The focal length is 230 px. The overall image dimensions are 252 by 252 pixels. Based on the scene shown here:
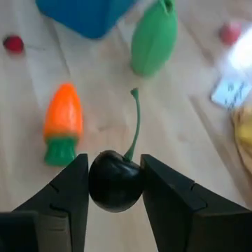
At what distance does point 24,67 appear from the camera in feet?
0.860

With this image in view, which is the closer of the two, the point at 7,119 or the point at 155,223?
the point at 155,223

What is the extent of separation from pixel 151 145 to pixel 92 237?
11.1 cm

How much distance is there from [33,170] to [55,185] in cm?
16.4

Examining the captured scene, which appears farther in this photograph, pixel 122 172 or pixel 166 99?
pixel 166 99

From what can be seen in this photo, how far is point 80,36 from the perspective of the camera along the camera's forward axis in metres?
0.298

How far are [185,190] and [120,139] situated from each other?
0.583ft

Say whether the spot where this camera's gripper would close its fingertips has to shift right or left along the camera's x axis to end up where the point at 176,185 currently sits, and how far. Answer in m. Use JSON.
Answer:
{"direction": "right", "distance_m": 0.019}

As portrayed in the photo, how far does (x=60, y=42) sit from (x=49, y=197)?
268 mm

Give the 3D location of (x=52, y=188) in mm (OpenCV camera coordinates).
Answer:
(-23, 19, 68)

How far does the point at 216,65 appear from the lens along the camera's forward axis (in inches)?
12.62

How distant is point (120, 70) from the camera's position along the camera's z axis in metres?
0.288

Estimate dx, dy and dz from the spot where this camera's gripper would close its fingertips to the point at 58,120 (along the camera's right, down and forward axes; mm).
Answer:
(-60, -23, 97)

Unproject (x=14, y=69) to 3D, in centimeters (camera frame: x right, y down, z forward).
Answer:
(-13.4, -6.8, 25.9)

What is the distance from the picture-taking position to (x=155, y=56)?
0.831 feet

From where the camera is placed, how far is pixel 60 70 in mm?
271

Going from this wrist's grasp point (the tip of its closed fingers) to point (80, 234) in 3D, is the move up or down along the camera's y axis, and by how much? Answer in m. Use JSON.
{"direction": "down", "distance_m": 0.018}

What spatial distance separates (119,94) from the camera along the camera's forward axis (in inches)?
10.74

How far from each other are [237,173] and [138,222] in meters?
0.122

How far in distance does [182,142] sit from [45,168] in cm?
15.0

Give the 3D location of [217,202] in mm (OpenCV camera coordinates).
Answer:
(25, 21, 67)

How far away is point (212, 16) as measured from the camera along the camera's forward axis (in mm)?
362

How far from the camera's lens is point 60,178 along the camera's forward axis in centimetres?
7.6

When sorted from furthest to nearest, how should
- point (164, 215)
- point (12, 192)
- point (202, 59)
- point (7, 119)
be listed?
point (202, 59)
point (7, 119)
point (12, 192)
point (164, 215)

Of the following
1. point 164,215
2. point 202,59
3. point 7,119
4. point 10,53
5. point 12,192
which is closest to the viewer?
point 164,215

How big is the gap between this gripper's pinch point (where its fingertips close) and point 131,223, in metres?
0.130

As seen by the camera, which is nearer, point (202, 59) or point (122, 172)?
point (122, 172)
